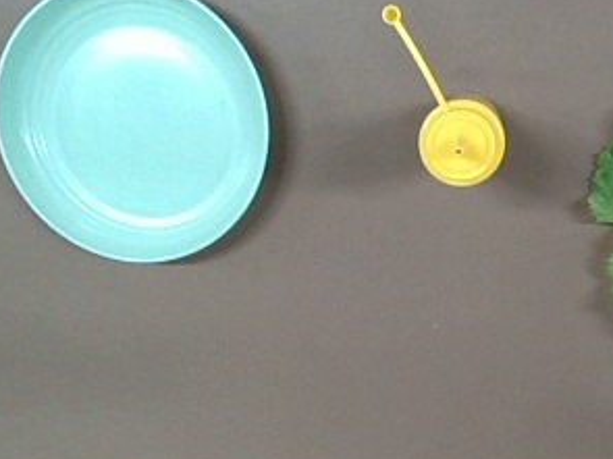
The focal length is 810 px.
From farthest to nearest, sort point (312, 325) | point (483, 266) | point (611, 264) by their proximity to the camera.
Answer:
point (312, 325), point (483, 266), point (611, 264)

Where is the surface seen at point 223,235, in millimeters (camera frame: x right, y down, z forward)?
(-61, 6, 632)

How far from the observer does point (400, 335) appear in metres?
0.614

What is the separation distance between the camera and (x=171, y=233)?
0.630m

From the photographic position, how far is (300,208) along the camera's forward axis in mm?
615

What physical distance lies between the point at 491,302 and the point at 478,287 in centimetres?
1.5

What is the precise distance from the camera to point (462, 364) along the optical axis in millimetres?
607

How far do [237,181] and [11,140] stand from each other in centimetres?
16.9

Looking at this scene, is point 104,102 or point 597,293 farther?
point 104,102

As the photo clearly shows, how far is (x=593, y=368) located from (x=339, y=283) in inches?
8.06

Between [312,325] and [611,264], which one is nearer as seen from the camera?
[611,264]

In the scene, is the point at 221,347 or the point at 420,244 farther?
the point at 221,347

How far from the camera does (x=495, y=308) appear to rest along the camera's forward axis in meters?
0.593

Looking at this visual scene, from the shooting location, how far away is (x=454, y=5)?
0.563 m

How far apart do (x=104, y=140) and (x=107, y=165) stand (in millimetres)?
18

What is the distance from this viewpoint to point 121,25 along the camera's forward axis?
617 millimetres

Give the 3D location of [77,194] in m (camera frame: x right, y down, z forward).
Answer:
(-0.168, -0.025, 0.646)

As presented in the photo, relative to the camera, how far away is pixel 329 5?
583 millimetres

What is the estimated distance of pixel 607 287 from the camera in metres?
0.571

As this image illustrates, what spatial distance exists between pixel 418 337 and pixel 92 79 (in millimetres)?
305

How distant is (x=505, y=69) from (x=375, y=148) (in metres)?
0.110

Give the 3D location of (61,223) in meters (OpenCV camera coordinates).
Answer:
(-0.179, -0.003, 0.642)

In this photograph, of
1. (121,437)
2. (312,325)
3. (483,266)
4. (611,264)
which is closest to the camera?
(611,264)
